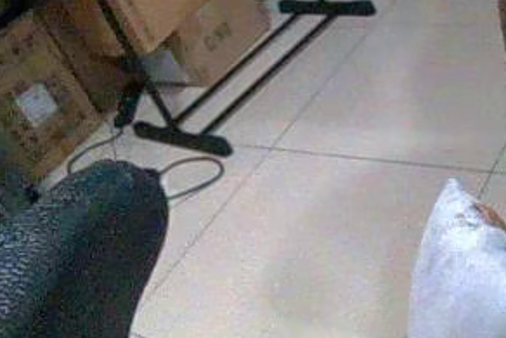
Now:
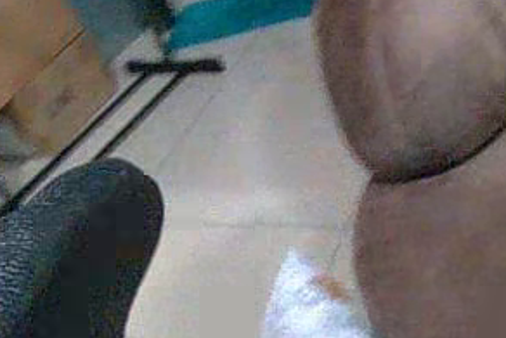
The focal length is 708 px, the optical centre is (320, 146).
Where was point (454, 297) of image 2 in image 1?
out of view
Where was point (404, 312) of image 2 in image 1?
out of view
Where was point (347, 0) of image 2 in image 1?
out of view
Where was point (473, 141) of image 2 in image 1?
out of view
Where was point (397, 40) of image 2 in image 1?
out of view
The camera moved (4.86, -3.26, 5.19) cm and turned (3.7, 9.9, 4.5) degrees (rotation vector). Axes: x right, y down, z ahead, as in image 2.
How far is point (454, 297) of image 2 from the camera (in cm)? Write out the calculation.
In image 1: out of view, so can't triangulate
Estimated depth: about 66.2 cm
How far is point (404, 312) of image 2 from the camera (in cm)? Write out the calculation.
In image 1: out of view, so can't triangulate
Estimated depth: about 68.4 cm
